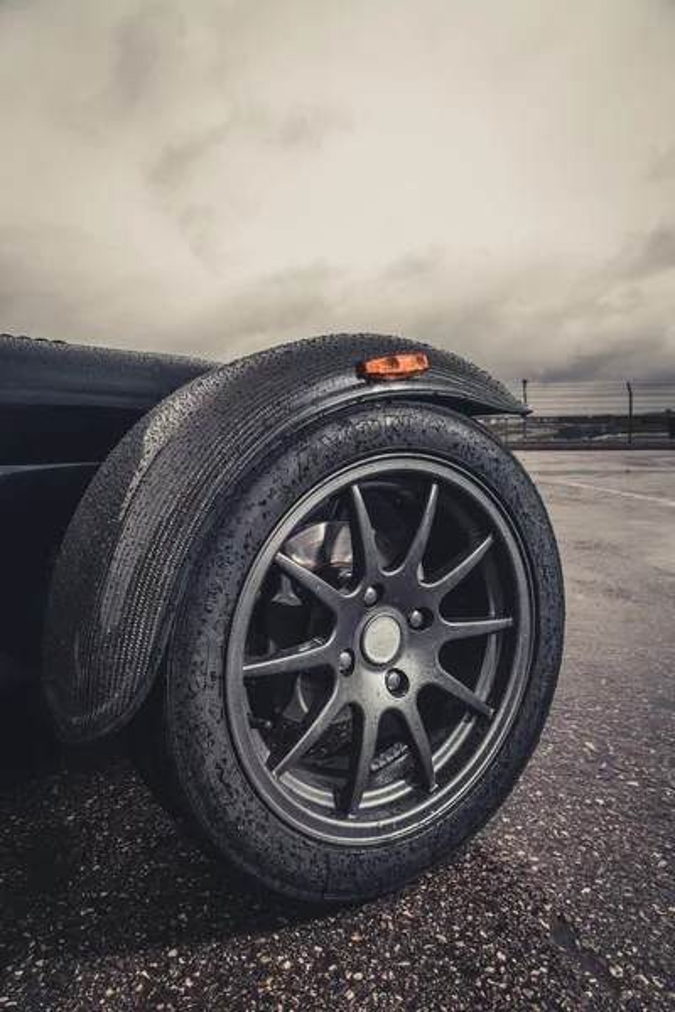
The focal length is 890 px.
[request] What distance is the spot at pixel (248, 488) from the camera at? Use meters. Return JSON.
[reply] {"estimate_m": 0.911}
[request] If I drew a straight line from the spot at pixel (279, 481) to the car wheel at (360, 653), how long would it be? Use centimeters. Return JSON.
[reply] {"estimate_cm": 21.8}
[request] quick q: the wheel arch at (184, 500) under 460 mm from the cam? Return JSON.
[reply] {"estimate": false}
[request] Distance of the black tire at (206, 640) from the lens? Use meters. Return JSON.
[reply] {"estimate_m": 0.883}
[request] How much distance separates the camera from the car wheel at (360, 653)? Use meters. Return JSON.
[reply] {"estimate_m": 0.989}
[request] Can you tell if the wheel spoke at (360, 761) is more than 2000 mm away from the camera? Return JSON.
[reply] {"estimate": false}
